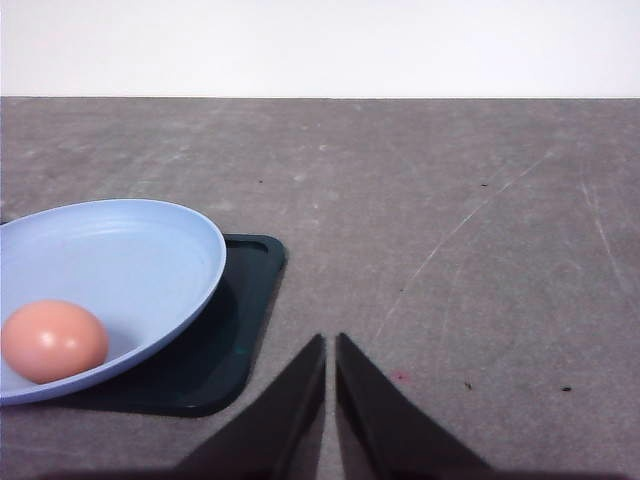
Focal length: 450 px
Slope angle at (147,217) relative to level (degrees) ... 48
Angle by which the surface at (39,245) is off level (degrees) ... 32
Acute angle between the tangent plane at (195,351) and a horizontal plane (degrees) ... 1
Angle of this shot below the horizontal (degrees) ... 34
